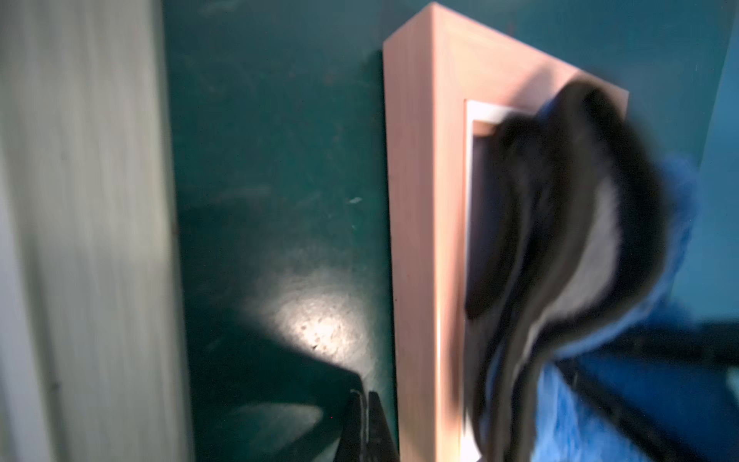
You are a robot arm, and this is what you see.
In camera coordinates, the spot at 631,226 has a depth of 6.7 centimetres.
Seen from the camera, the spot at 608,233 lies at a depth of 6.6 centimetres.
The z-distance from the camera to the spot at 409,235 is 7.7 centimetres.
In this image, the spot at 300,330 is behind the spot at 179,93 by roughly 2.1 centimetres.
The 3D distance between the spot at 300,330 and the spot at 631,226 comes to 9.3 centimetres.
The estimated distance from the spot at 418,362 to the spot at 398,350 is 1.0 centimetres.
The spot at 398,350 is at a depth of 8.9 centimetres.
